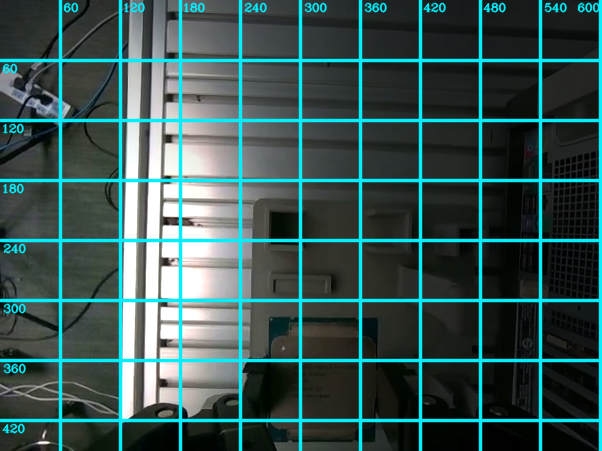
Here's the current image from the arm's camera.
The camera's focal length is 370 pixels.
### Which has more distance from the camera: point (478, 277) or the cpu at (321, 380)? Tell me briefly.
Probably point (478, 277).

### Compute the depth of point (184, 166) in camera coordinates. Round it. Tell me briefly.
It's 14 inches away.

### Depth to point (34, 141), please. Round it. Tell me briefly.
Maybe 44 inches.

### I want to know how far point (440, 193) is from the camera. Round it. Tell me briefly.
Around 14 inches.

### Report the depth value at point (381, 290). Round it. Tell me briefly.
Approximately 14 inches.

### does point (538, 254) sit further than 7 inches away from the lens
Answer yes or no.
yes

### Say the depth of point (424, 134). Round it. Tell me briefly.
That's 14 inches.

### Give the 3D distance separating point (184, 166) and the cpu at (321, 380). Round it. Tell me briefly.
Approximately 11 inches.

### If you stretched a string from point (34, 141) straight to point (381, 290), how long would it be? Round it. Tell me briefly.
Just about 48 inches.

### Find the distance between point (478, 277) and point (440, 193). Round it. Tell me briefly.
4 inches or so.

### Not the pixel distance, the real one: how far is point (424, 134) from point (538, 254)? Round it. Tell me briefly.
My estimate is 6 inches.

